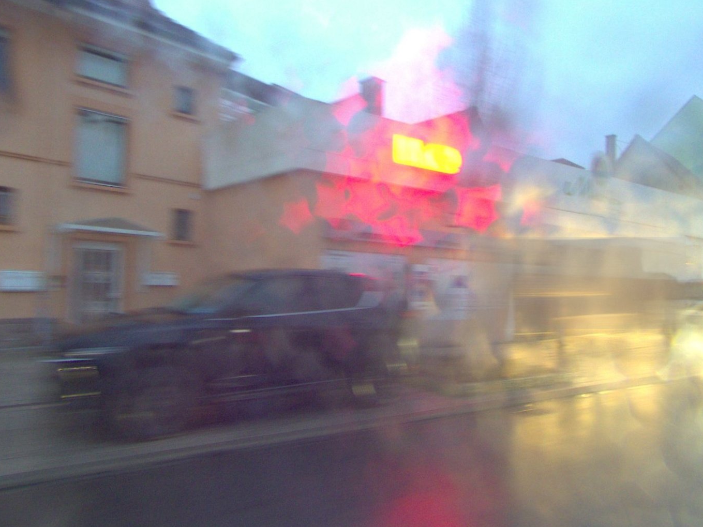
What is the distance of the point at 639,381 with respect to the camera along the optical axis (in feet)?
27.4

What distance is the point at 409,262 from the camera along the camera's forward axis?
12.0 metres

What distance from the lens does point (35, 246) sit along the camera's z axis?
33.4 feet

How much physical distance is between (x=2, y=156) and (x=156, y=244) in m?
3.62

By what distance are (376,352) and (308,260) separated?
459cm

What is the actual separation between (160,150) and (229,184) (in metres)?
1.88

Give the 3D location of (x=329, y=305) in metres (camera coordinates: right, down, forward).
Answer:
(-0.27, 0.48, 5.94)

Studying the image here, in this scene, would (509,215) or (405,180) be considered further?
(509,215)

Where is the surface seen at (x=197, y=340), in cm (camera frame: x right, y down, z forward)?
(-156, 74, 502)

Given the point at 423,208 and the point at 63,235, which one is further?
the point at 423,208

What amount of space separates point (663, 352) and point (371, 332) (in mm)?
9240

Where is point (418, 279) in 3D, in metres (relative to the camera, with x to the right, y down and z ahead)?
(1.53, 0.36, 12.03)

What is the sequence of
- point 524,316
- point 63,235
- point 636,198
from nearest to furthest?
point 63,235, point 524,316, point 636,198

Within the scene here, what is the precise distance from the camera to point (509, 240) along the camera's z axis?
47.1ft

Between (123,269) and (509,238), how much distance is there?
32.9 feet

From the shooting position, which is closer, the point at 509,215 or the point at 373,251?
the point at 373,251

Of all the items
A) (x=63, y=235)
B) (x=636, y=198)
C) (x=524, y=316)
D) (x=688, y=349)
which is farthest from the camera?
(x=636, y=198)

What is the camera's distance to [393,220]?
1202 cm

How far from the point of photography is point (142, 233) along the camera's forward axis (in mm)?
11753

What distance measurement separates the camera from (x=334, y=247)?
11.1 m

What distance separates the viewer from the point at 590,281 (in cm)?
1691

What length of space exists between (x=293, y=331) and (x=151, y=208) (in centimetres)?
788

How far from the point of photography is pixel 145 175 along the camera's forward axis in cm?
1190
